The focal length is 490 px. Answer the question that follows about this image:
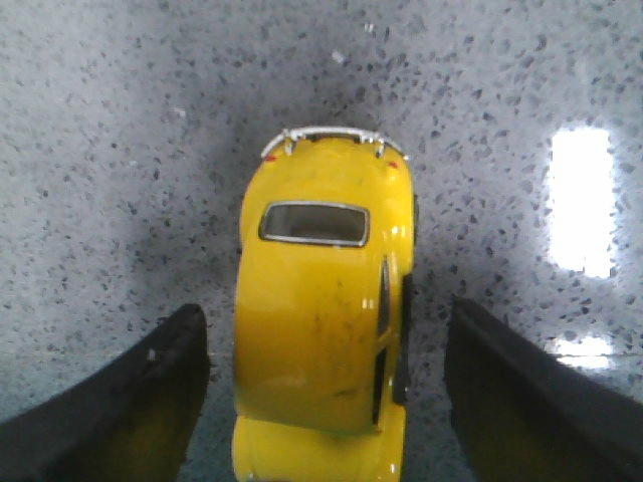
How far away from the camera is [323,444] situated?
0.109 m

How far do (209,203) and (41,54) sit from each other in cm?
6.9

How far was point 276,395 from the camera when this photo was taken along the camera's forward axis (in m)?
0.103

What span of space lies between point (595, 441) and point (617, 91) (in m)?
0.092

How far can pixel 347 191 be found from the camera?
10.7 centimetres

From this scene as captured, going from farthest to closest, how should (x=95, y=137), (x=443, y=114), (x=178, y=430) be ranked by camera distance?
(x=95, y=137), (x=443, y=114), (x=178, y=430)

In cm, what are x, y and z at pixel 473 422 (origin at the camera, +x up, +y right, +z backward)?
(-3.9, 3.0, -9.8)

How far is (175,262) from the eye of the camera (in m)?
0.151

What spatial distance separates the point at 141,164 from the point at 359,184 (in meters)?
0.075

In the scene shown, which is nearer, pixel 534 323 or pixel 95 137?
pixel 534 323

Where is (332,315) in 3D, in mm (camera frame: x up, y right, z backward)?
(-19, 2, -99)

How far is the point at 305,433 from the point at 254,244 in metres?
0.043

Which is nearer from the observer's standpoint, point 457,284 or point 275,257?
point 275,257

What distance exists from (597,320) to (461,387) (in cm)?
4.7

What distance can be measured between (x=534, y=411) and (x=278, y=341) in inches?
1.93

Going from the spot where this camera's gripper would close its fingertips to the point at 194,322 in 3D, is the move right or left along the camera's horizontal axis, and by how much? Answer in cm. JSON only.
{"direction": "left", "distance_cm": 2.6}

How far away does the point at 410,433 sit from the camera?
0.141m

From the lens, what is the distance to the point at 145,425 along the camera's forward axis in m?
0.081

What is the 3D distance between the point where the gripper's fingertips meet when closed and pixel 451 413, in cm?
4.7

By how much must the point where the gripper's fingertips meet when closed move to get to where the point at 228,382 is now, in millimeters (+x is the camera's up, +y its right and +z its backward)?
(-16, -28, -36)

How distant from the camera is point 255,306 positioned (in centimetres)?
10.2

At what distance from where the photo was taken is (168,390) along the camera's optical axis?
9.1 cm

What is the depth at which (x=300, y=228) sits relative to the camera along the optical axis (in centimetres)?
10.5

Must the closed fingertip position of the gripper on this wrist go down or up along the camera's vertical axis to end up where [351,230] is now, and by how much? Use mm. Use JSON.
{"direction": "up", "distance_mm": 31}

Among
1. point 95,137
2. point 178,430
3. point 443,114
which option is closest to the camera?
point 178,430

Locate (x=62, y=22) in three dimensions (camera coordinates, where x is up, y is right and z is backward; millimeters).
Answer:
(59, -77, -148)

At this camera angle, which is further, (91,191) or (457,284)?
(91,191)
